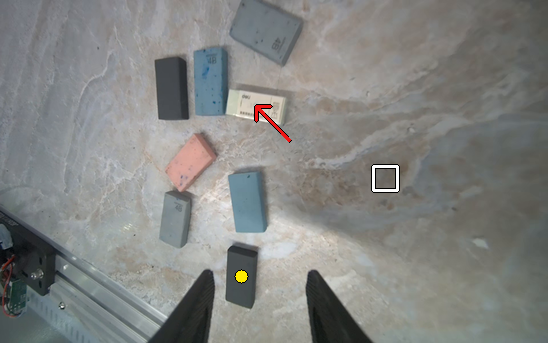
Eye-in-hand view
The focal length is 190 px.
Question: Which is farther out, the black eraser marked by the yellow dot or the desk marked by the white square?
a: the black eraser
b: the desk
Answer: a

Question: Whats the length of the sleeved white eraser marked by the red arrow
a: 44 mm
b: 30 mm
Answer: a

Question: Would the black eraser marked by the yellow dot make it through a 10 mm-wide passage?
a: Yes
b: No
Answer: b

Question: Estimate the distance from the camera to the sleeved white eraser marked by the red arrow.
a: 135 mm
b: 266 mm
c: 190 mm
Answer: a

